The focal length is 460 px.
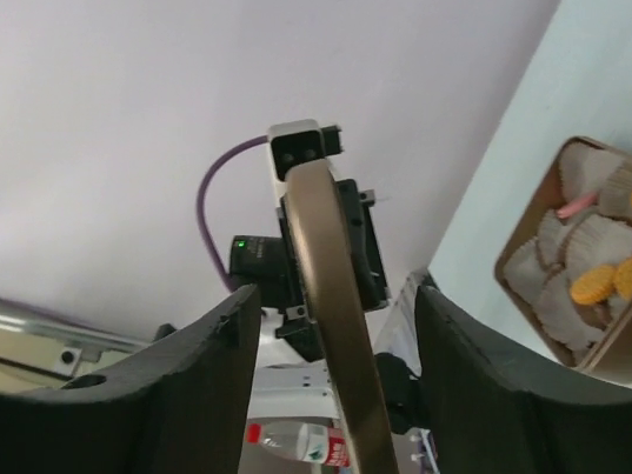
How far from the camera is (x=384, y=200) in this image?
2.698 ft

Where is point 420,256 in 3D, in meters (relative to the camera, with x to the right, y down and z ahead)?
(0.202, 0.038, 0.878)

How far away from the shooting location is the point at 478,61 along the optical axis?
725mm

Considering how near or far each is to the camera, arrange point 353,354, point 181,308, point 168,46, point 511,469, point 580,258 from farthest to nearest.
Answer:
point 181,308 → point 168,46 → point 580,258 → point 353,354 → point 511,469

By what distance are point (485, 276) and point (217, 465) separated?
61.1 cm

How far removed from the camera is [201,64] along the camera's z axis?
708mm

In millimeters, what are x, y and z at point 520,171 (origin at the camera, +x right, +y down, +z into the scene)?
(290, -93, 635)

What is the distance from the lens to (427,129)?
770 mm

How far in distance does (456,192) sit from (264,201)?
344 mm

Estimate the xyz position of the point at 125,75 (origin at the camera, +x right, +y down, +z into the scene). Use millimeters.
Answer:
(-288, -244, 710)

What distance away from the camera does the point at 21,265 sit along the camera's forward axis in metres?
0.843

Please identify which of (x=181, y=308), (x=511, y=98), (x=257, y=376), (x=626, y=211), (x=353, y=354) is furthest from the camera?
(x=181, y=308)

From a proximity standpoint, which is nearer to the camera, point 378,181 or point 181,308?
point 378,181

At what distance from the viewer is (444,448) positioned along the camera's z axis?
0.110m

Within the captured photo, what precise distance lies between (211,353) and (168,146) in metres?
0.723

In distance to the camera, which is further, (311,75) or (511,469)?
(311,75)

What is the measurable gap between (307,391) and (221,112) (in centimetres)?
44.7

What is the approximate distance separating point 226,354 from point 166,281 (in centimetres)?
80.9

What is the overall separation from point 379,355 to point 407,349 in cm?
22.1

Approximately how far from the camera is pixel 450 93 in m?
0.745

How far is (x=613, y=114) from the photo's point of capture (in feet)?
1.611

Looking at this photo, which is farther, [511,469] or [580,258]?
[580,258]

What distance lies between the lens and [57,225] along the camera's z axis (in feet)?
2.662
